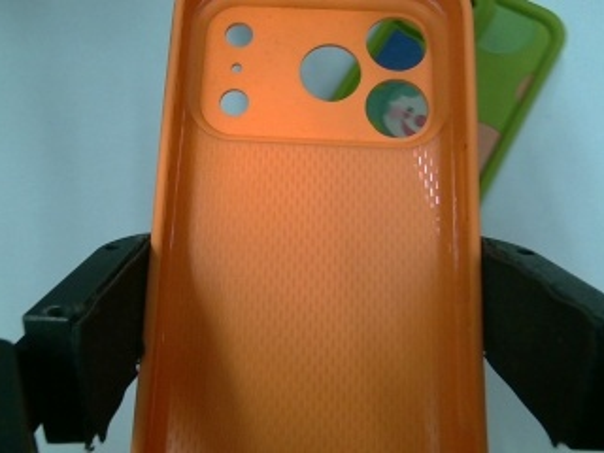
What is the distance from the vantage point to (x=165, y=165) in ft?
0.28

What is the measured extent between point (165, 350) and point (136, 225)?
99 mm

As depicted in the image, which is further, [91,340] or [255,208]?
[255,208]

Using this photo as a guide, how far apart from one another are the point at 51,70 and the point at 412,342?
0.653 ft

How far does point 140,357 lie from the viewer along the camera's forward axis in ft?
0.25

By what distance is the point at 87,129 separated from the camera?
0.18 m

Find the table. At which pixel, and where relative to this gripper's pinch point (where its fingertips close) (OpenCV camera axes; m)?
(601, 150), offset (0.131, -0.040, 0.078)

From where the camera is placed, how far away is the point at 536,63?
0.19 metres

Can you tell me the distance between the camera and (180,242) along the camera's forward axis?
8.7 centimetres

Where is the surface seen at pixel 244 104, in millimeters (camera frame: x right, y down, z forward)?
(-14, -29, 97)

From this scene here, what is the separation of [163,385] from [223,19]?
3.35 inches

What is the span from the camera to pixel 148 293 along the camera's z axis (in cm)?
8.0

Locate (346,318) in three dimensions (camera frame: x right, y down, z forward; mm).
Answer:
(9, 19, 86)

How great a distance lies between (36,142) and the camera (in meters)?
0.18

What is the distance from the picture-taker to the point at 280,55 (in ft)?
0.32

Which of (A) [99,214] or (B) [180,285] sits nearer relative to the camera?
(B) [180,285]

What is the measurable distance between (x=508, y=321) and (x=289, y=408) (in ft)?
0.14

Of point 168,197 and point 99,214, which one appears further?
point 99,214
